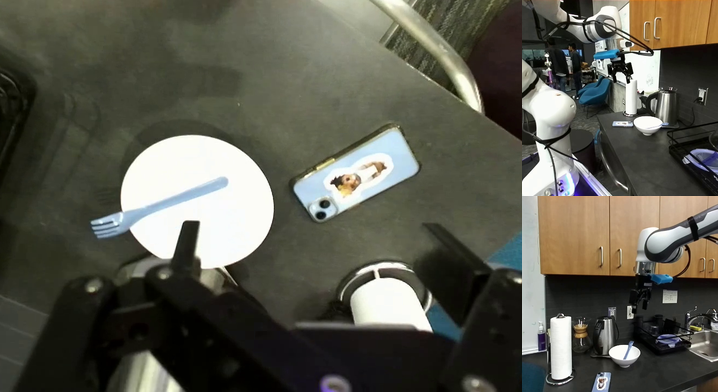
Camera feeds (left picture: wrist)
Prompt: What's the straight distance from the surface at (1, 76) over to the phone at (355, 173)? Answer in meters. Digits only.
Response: 0.466

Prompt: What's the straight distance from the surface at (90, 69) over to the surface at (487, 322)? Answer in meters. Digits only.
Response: 0.515

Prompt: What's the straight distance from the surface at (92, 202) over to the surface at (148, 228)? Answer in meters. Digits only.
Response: 0.142

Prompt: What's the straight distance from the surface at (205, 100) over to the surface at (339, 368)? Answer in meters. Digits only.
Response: 0.465

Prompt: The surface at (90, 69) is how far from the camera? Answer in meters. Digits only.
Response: 0.492

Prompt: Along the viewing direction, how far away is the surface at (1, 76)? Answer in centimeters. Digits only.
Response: 48.1

